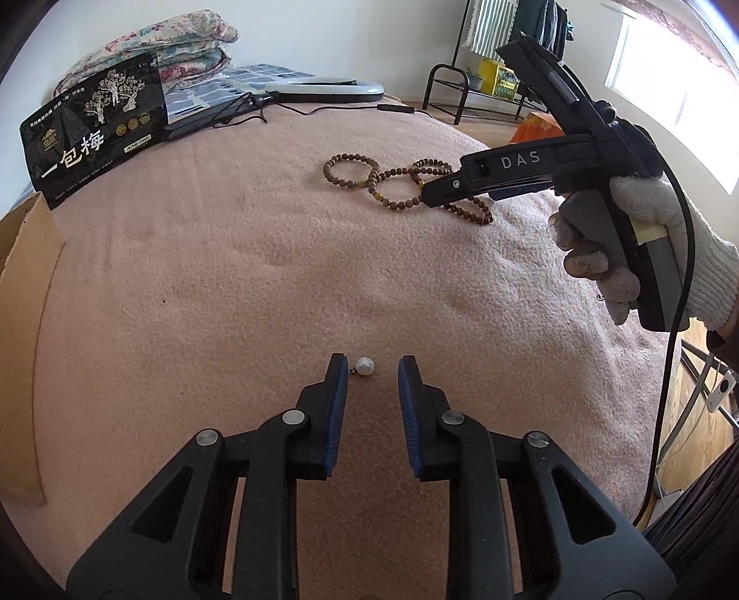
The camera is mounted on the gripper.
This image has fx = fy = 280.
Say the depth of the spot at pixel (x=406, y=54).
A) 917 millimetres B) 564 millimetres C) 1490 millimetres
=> C
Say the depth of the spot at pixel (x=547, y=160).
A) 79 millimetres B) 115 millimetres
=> B
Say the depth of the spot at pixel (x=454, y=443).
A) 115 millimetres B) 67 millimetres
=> B
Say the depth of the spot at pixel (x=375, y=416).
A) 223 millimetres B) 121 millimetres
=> B
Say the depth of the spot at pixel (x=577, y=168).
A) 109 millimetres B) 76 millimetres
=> A
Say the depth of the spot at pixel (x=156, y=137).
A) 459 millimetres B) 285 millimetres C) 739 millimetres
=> B
